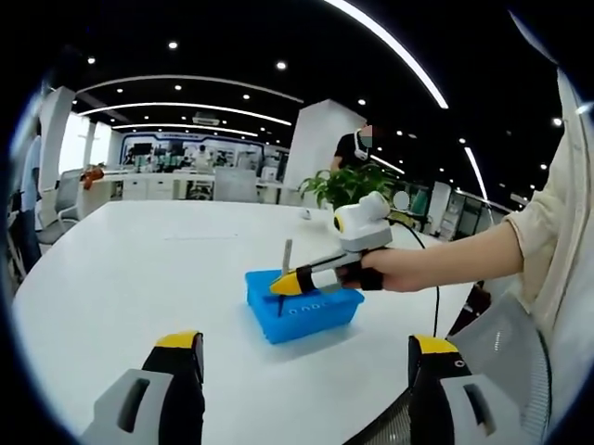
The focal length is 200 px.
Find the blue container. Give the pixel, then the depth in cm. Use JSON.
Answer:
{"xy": [306, 315], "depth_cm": 24.5}

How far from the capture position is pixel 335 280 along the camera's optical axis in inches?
9.38

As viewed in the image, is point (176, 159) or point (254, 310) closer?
point (254, 310)

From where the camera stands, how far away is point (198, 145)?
402.0 cm

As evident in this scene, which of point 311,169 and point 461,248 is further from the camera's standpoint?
point 311,169

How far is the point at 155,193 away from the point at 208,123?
3.380m

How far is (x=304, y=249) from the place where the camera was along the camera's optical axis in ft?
1.989

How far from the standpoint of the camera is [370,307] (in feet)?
1.228

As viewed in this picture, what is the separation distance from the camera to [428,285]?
219 millimetres

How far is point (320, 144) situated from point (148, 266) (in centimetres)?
295.4

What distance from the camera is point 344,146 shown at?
152.9cm

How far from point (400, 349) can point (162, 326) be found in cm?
36.6

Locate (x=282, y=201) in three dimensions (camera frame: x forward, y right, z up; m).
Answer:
(3.428, -0.458, 0.717)

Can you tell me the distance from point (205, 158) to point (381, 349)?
5.314 m

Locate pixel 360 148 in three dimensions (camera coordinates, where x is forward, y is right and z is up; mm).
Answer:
(1512, 450, 802)

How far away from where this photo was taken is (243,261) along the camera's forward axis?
1.458 ft

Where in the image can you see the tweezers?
(287, 253)

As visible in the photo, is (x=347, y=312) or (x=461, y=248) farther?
(x=347, y=312)

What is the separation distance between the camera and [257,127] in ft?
14.626
